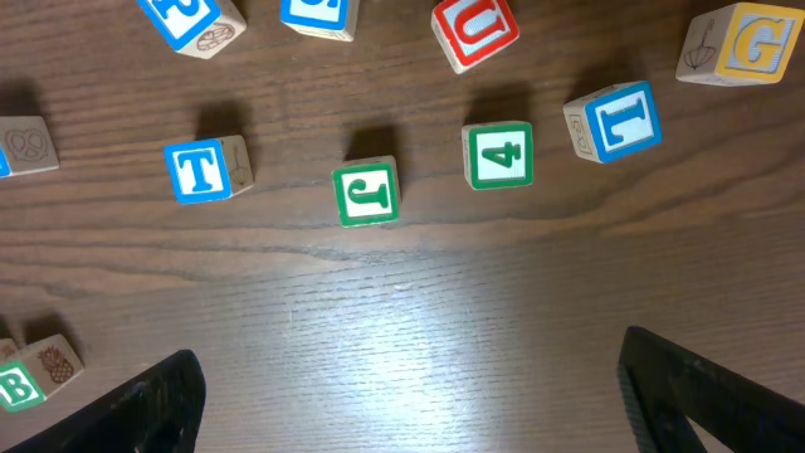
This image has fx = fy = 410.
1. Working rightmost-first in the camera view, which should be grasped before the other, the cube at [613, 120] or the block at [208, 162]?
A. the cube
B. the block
A
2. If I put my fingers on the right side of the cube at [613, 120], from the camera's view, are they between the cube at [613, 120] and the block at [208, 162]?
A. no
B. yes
A
